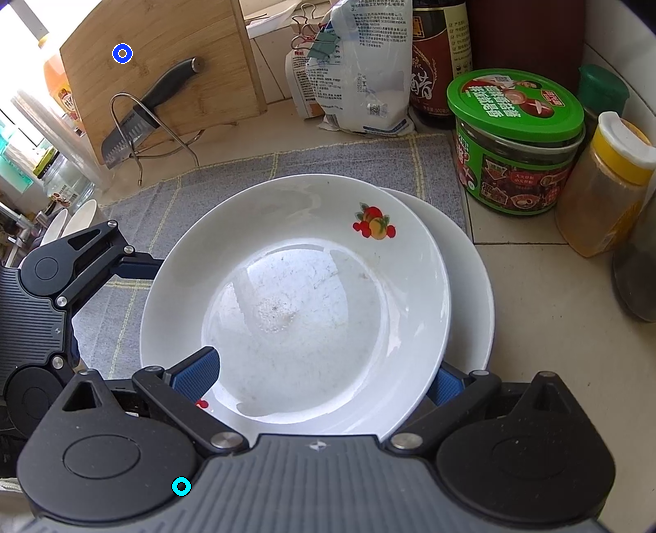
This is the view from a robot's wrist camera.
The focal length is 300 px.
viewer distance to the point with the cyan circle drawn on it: 4 cm
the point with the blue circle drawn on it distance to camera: 25 cm
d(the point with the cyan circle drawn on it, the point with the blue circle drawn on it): 45 cm
